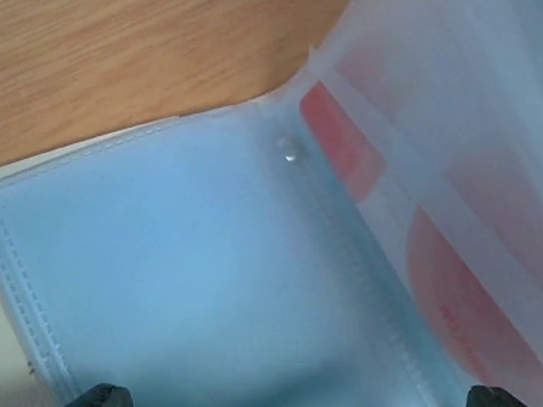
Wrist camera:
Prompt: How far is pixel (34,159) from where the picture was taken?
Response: 4.6 inches

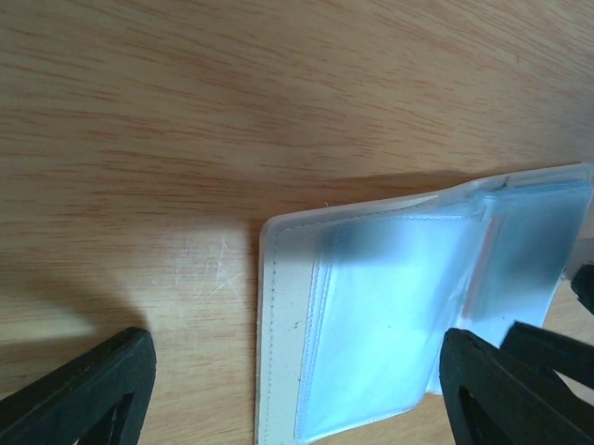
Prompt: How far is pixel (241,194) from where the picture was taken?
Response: 3.6 inches

